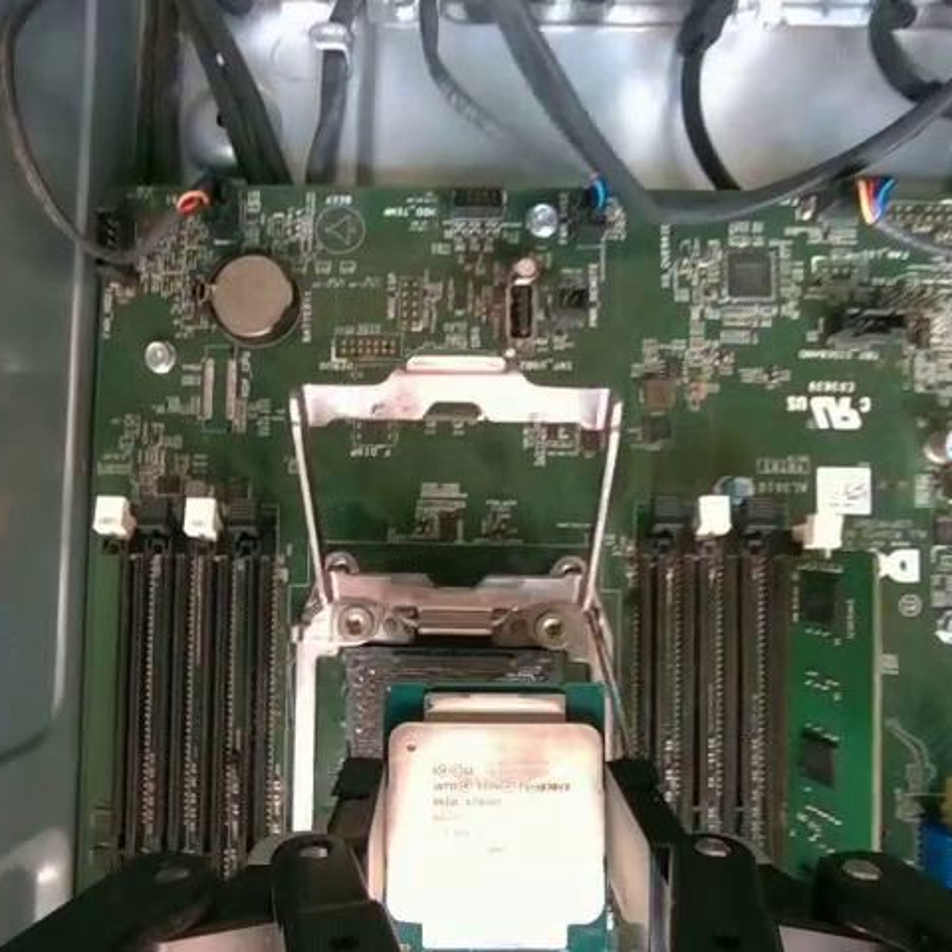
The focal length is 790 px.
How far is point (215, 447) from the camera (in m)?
0.19
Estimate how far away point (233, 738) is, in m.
0.19
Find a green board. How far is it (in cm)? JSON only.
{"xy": [703, 326], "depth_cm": 19.3}
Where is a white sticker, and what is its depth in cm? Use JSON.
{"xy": [843, 486], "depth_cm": 19.1}
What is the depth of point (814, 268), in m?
0.19
